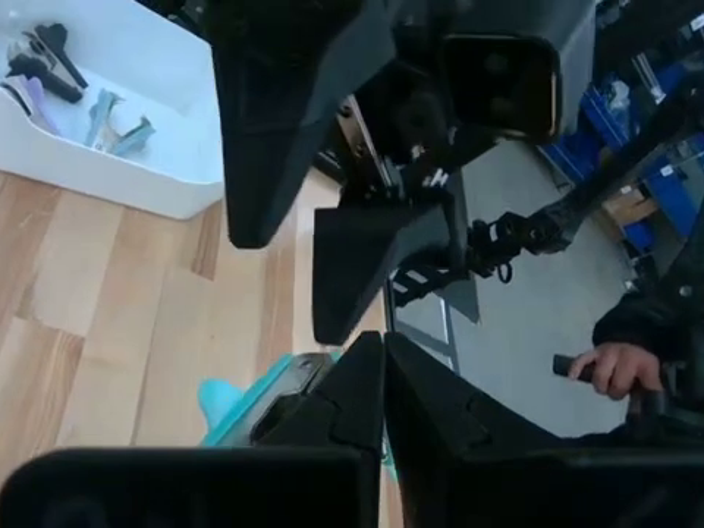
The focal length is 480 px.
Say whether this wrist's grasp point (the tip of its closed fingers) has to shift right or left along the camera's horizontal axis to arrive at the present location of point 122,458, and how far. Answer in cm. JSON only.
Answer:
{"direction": "left", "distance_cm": 2.4}

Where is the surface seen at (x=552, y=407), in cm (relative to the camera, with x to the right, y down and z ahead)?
(127.0, 91.0, 302.5)

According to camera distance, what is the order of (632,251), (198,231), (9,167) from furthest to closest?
1. (632,251)
2. (198,231)
3. (9,167)

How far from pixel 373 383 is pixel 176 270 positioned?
341mm

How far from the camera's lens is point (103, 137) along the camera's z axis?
366 mm

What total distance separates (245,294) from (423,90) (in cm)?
28.8

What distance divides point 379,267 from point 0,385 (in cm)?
23.6

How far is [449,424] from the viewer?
0.065m

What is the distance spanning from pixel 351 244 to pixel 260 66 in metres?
0.081

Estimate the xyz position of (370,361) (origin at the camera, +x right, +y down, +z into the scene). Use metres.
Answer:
(0.003, 0.018, 0.087)

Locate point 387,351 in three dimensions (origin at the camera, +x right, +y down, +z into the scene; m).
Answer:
(0.007, 0.017, 0.093)

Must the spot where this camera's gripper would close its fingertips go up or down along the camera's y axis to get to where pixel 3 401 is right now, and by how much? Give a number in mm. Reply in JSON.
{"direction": "down", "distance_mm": 58}

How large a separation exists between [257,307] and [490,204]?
3330 millimetres

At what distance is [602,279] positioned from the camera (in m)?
5.328

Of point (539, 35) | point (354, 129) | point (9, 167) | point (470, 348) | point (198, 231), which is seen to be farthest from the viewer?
point (470, 348)

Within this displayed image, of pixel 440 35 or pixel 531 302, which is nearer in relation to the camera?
pixel 440 35

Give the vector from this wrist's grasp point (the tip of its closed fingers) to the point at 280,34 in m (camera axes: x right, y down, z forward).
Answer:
(-0.029, -0.089, 0.033)

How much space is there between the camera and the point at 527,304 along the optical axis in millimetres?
3459

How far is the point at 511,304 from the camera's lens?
3.251m

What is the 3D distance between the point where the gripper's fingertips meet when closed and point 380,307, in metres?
0.468

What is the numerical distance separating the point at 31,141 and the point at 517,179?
4448 millimetres

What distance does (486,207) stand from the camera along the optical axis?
11.239 ft

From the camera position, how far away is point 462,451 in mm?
58

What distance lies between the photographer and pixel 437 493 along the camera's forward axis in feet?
0.218

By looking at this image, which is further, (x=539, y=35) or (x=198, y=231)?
(x=198, y=231)

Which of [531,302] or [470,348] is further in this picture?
[531,302]

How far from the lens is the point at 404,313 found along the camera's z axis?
2243 mm
